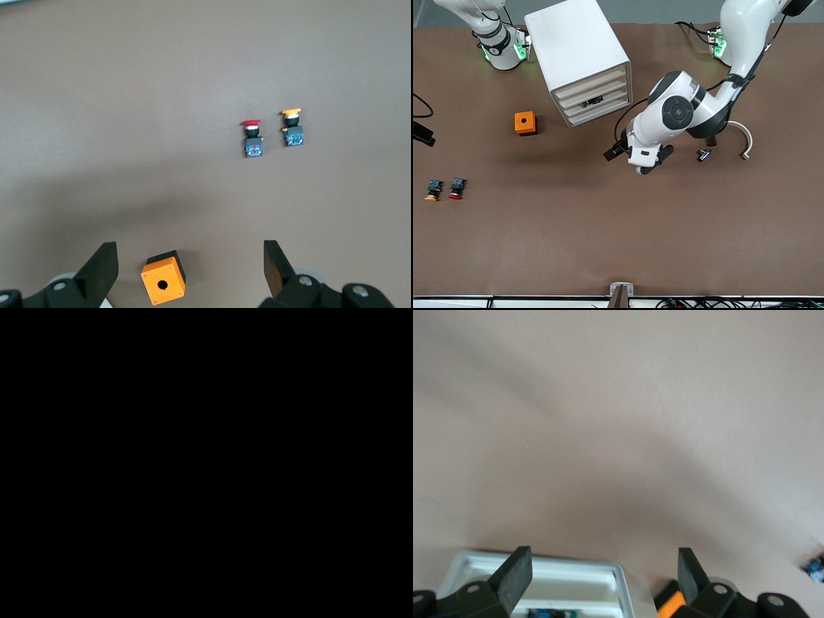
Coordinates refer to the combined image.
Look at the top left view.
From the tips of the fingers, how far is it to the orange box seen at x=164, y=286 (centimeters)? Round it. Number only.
43
